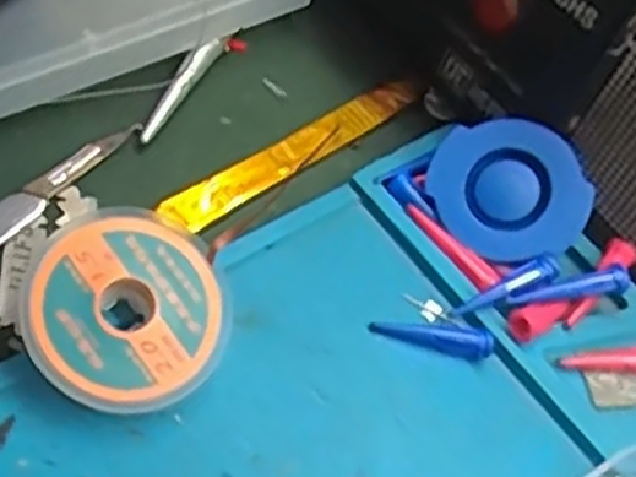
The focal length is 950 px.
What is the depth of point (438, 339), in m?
0.219
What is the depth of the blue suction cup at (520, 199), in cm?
23.3
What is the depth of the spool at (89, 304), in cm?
21.1
